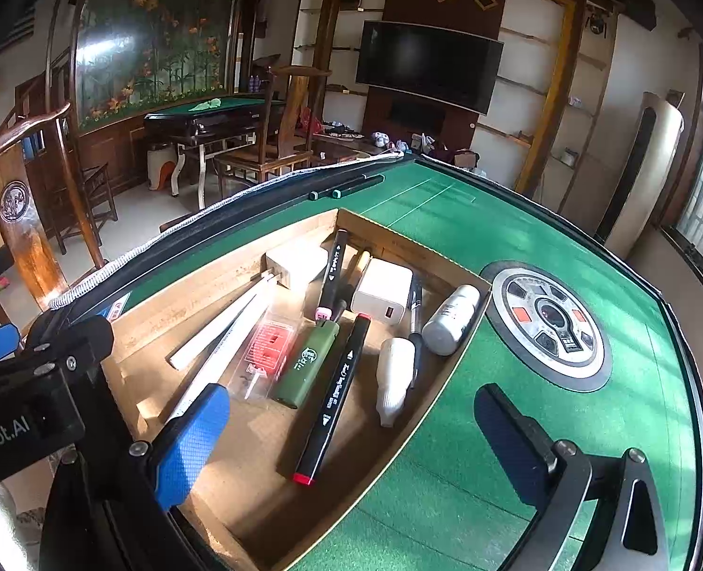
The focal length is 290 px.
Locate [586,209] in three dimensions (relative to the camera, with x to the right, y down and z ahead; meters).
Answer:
(1.809, -0.616, 1.652)

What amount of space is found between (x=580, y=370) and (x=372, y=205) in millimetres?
375

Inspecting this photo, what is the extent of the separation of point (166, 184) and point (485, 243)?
2.63 metres

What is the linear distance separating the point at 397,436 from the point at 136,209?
249.8cm

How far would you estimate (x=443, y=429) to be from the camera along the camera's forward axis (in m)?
0.19

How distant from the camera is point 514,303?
312mm

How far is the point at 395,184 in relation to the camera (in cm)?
54.3

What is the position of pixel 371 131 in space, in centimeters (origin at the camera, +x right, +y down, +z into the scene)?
(18.9, -150.3, 255.2)

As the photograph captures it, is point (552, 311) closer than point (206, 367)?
No

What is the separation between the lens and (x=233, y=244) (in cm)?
32.2

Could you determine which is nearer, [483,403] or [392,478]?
[483,403]

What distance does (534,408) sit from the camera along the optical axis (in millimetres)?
204

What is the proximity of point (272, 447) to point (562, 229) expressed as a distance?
0.73 meters

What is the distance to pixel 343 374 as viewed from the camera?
0.631 ft

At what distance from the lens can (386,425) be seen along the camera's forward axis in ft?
0.58

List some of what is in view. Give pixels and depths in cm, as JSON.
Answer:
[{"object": "red label", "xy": [265, 350], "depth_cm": 19.9}, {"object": "white charger", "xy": [383, 289], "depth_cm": 25.2}, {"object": "green mahjong table", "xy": [521, 227], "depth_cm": 50.7}, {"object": "green lighter", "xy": [308, 364], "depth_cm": 19.7}, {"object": "open cardboard box", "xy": [303, 232], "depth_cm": 31.2}]

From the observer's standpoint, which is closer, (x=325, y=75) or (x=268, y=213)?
(x=268, y=213)

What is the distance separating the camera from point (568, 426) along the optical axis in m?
0.19
